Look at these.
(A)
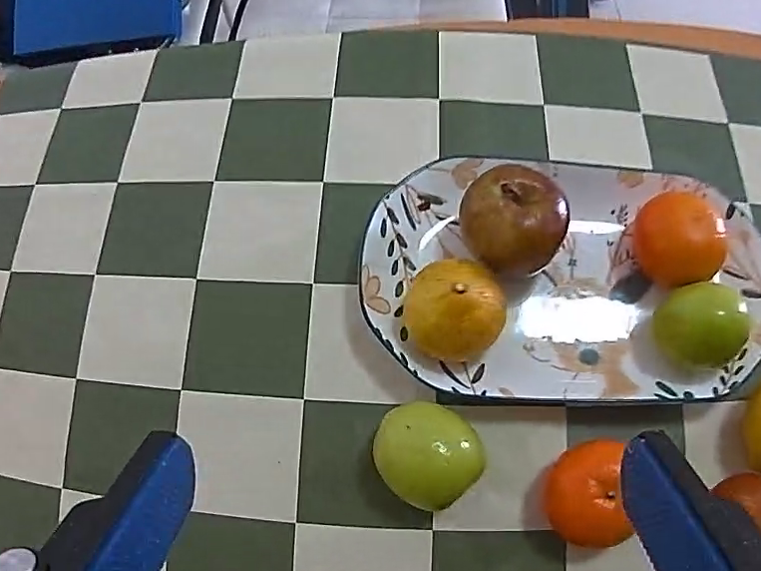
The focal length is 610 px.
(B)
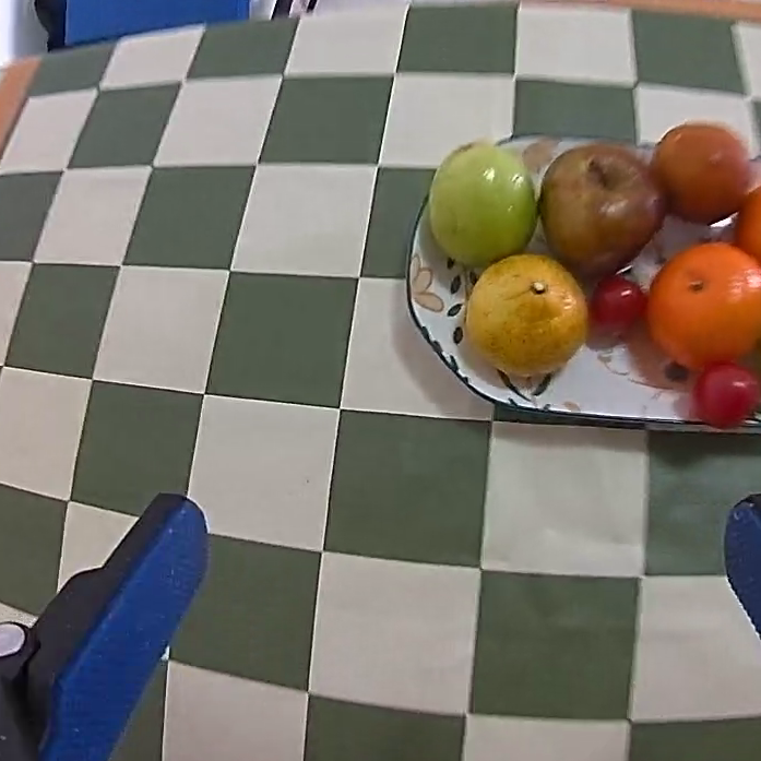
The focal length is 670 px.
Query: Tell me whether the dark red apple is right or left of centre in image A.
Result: Right
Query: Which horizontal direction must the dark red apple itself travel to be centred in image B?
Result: Left
